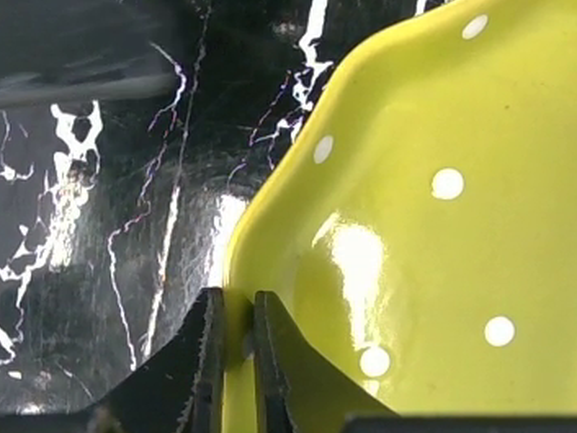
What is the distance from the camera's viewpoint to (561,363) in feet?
0.509

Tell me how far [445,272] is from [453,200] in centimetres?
1.7

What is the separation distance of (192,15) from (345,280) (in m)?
0.139

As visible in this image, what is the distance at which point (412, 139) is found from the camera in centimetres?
15.3

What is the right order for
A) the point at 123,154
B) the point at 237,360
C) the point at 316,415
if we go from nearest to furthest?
1. the point at 316,415
2. the point at 237,360
3. the point at 123,154

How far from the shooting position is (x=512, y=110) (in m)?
0.150

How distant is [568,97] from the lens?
14.9cm

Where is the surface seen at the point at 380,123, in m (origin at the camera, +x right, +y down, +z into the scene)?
(0.021, -0.022, 0.153)

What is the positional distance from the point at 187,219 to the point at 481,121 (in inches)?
5.01

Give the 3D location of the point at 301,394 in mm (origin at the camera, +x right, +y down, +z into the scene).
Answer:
(2, 24, 86)

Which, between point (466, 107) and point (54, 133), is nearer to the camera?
point (466, 107)

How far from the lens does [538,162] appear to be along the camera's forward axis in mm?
151

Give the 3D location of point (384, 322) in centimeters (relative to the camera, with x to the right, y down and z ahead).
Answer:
(2.3, 2.6, 15.5)

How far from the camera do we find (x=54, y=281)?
260 mm

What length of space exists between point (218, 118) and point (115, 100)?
4.6 cm

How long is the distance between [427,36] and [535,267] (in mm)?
59

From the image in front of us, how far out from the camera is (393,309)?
0.155m

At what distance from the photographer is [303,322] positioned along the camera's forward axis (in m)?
0.154

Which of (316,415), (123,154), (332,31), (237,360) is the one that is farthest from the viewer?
(123,154)

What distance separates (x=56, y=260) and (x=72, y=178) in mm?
35

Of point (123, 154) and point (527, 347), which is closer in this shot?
point (527, 347)

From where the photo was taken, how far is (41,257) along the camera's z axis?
262 mm

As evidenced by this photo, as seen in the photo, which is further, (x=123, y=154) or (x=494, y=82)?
(x=123, y=154)
